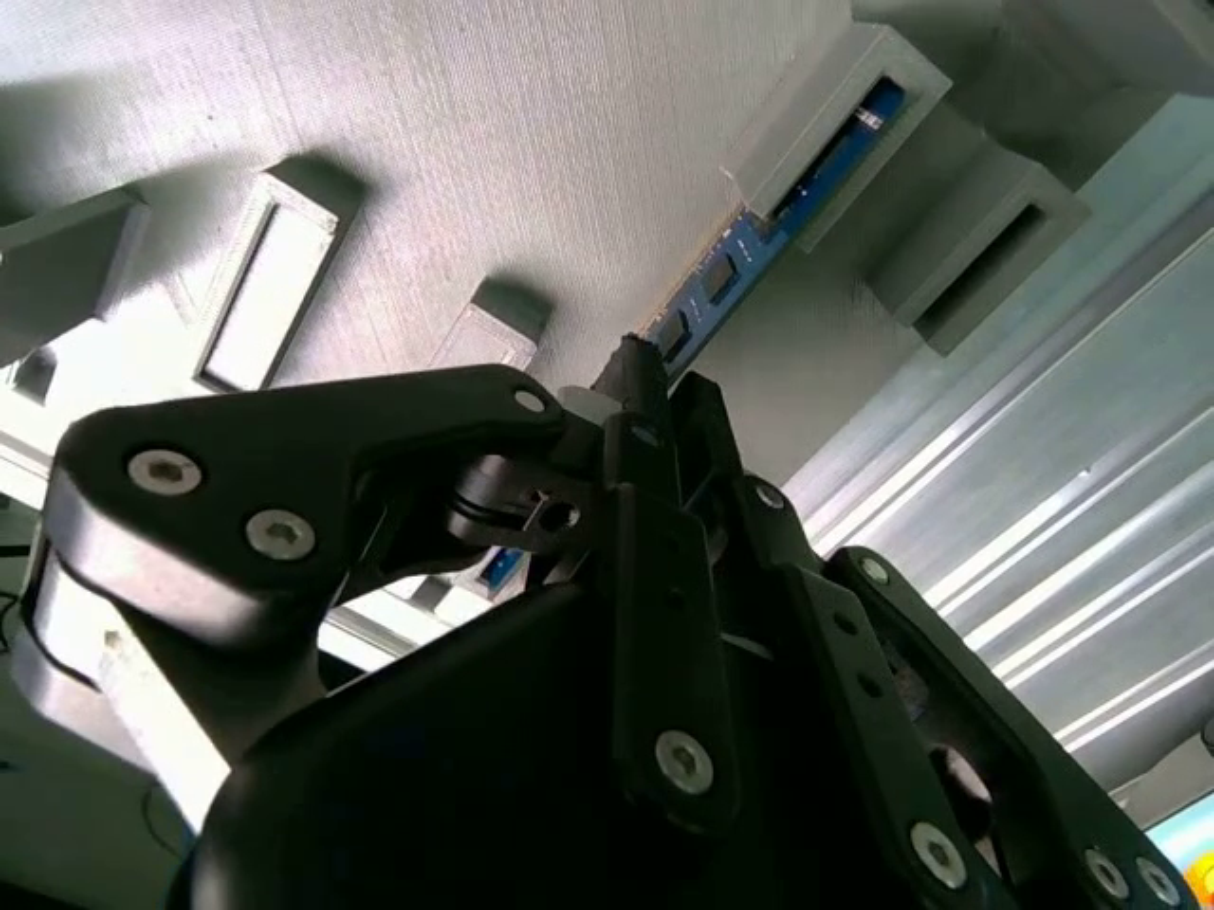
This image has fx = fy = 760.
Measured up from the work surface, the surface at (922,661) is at 3.3 inches.
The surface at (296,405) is 3.2 inches above the work surface.
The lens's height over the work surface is 6.3 inches.
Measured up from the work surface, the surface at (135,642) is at 4.5 inches.
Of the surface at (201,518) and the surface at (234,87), the surface at (234,87) is lower.
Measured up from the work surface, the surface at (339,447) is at 3.4 inches.
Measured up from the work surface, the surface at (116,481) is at 4.1 inches.
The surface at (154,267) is 0.0 inches above the work surface.
